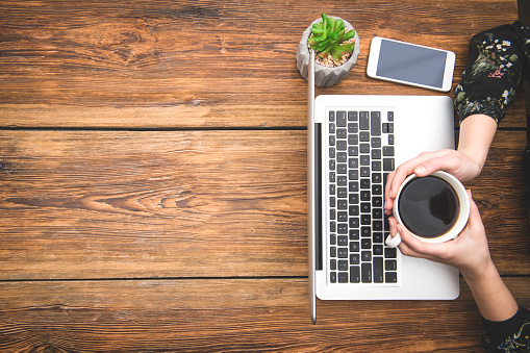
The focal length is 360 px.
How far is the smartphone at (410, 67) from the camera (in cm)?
78.7
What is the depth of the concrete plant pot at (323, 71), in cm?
71.2
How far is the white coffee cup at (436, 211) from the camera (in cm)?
63.3
